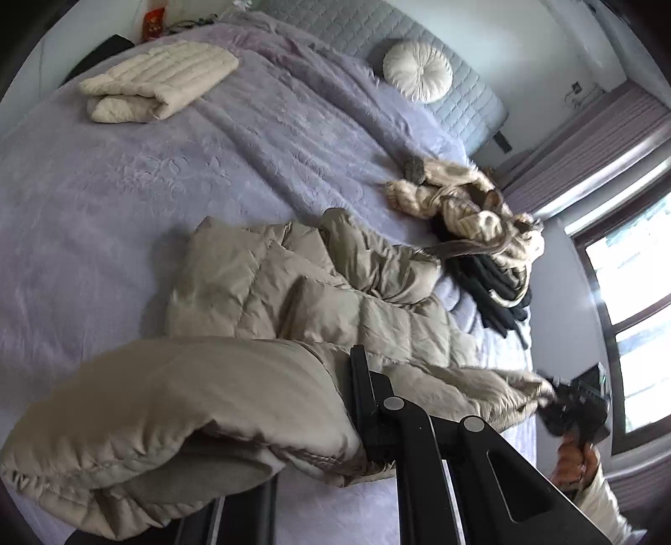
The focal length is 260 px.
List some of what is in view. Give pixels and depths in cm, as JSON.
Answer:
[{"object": "beige puffer coat", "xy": [294, 302], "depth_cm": 32.9}]

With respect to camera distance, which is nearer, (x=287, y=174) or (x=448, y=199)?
(x=287, y=174)

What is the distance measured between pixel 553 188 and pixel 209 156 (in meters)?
1.749

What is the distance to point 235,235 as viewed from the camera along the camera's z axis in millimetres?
308

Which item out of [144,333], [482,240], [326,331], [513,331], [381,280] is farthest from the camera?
[513,331]

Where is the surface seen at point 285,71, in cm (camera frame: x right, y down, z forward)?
(-19.1, -73.1, 65.0)

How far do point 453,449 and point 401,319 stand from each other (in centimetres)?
35.3

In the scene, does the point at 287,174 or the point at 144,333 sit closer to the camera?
the point at 144,333

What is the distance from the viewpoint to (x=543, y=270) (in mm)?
1183

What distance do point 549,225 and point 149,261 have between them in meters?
1.835

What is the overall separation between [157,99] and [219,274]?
1.143ft

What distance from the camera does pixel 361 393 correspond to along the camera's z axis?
0.287 ft

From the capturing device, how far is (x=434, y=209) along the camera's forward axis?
25.34 inches

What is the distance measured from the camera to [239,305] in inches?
11.15

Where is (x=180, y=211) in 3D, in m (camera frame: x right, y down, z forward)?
(-0.232, -0.106, 0.312)

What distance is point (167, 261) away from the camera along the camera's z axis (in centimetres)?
28.2

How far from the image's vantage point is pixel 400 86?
103.3 cm

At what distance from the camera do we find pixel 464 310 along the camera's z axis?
0.602m
